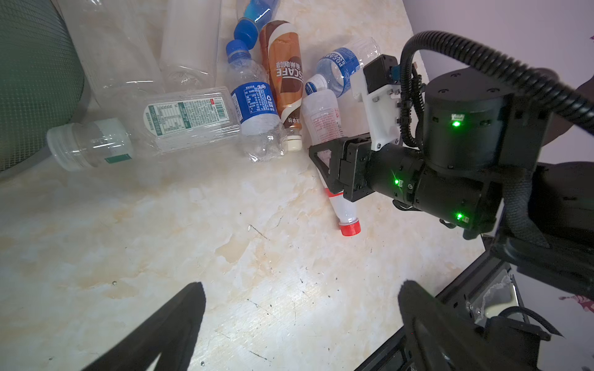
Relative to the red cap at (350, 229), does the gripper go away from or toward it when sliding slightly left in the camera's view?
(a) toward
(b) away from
b
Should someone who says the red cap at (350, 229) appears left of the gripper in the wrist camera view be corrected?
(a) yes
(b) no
a
